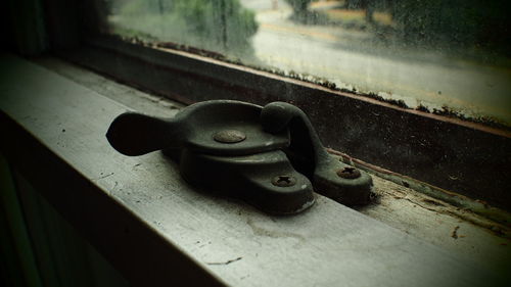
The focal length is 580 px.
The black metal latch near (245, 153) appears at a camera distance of 17.2 centimeters.
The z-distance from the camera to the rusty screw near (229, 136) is 17.9 centimeters.
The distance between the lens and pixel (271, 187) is 16.4 centimeters.
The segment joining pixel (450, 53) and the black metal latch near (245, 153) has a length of 6.8 centimeters.
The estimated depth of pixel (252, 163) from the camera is 16.8 centimeters.
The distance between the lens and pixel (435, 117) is 17.7 centimeters.
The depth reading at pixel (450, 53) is 17.3 centimeters.
